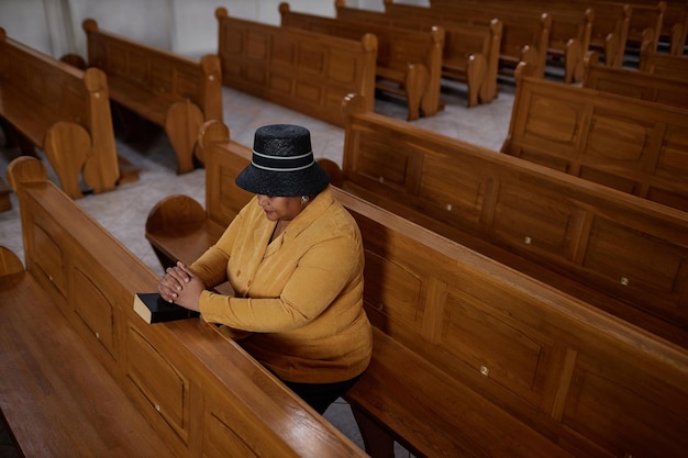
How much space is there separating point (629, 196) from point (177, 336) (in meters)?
2.01

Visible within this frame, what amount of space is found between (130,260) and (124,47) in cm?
525

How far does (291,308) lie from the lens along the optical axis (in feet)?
6.35

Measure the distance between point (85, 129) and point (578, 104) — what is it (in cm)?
370

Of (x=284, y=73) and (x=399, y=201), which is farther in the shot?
(x=284, y=73)

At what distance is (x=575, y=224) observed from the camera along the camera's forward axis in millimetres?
3000

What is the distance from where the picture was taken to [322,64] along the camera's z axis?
6.87m

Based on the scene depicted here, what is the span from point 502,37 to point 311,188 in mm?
7346

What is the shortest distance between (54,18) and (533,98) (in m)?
6.55

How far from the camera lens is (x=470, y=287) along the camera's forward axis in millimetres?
2270

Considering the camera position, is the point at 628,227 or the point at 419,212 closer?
the point at 628,227

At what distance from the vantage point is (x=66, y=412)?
2166mm

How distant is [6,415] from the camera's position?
7.01ft

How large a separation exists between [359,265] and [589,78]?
3.91m

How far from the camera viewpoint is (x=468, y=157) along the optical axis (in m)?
3.44

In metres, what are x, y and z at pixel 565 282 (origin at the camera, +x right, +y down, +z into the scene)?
(1.05, 0.26, 3.02)

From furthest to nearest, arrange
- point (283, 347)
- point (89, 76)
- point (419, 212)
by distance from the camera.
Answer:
point (89, 76)
point (419, 212)
point (283, 347)

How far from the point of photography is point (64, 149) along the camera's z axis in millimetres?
4910

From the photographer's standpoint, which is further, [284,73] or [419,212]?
[284,73]

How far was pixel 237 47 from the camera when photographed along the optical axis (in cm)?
811

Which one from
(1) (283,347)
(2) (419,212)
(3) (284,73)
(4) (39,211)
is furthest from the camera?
(3) (284,73)

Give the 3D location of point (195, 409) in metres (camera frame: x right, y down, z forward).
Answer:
(-0.43, 0.52, 1.83)

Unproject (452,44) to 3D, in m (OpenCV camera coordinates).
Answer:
(1.34, -2.29, 7.87)
